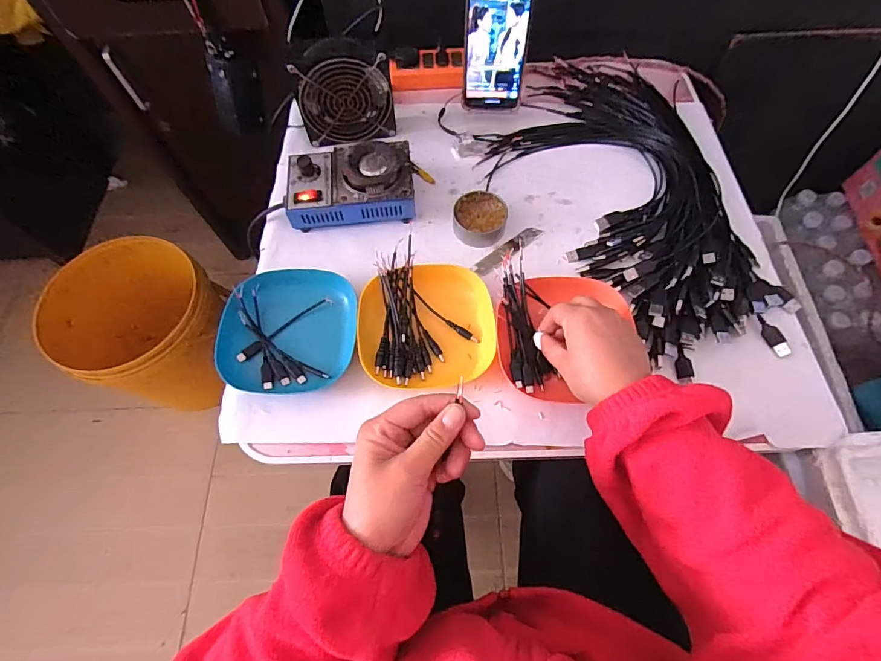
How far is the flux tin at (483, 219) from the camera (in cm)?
52.3
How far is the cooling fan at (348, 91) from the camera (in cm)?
54.9
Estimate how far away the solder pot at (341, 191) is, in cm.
52.9
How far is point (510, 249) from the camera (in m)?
0.517
